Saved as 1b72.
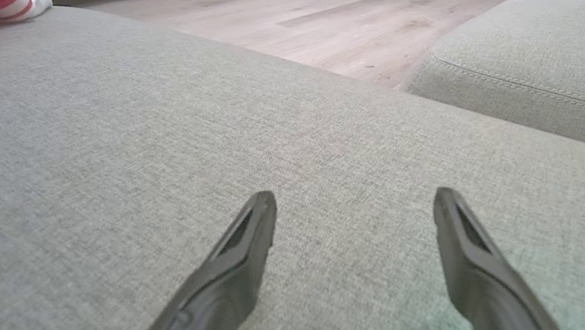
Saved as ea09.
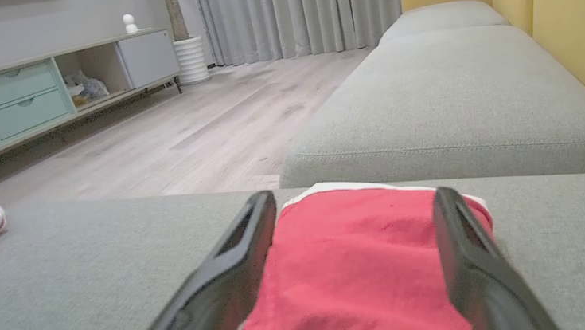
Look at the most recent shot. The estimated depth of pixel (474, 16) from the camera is 168.7 centimetres.
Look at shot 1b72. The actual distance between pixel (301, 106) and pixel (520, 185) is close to 11.6 centimetres.
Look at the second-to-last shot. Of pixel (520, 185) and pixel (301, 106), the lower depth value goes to pixel (520, 185).
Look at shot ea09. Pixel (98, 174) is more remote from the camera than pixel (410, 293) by 165.7 centimetres.
